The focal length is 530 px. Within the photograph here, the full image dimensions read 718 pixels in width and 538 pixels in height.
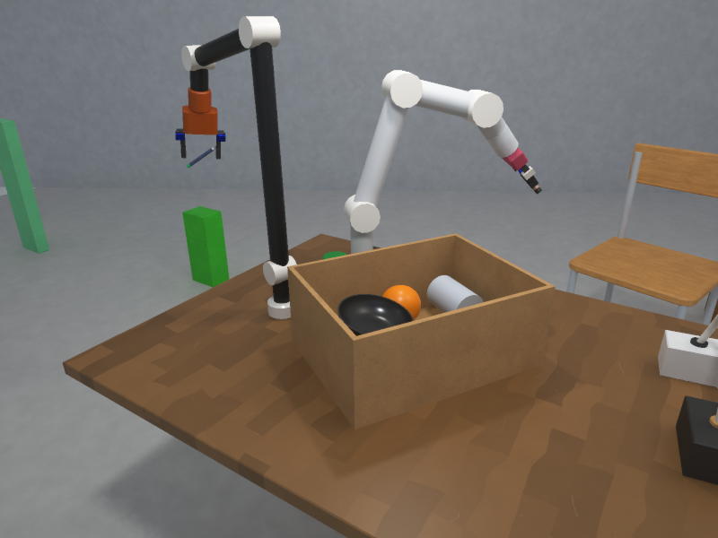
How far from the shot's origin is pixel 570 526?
2.253 ft

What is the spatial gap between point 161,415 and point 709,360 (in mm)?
958

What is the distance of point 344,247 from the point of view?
1.562m

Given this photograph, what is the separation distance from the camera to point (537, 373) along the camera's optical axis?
39.00 inches

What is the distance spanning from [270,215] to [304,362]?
31.1 centimetres

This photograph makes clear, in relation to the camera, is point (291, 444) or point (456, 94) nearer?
point (291, 444)

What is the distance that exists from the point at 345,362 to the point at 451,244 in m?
0.465

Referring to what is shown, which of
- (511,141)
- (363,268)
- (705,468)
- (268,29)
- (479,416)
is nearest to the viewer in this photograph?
(705,468)

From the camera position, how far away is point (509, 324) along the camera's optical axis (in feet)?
3.039

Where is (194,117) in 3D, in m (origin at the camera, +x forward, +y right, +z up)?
(1.248, -0.390, 0.358)

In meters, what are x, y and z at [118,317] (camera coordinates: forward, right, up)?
(2.553, -1.167, -0.237)

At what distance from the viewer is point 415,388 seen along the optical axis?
88.3cm

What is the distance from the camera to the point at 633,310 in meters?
1.206

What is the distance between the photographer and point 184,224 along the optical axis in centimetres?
278.3

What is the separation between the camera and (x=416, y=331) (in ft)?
2.737

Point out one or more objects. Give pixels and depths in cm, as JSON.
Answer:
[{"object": "bowl", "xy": [372, 313], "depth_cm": 102.3}, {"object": "mug", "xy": [450, 294], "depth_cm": 108.6}]

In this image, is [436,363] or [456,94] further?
[456,94]

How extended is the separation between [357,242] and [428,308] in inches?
9.41
